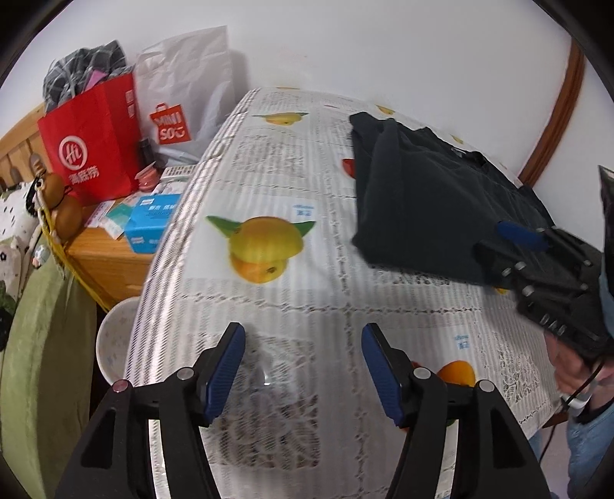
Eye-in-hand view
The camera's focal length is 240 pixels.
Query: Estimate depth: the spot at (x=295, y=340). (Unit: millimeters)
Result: Approx. 127 mm
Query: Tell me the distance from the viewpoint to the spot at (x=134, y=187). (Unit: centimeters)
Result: Approx. 38.6 cm
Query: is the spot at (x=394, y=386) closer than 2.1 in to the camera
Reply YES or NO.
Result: NO
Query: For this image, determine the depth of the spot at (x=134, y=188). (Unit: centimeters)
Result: Approx. 38.8 cm
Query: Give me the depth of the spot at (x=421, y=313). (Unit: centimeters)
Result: Approx. 15.1 cm
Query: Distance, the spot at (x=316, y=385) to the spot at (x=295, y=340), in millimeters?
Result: Approx. 28 mm
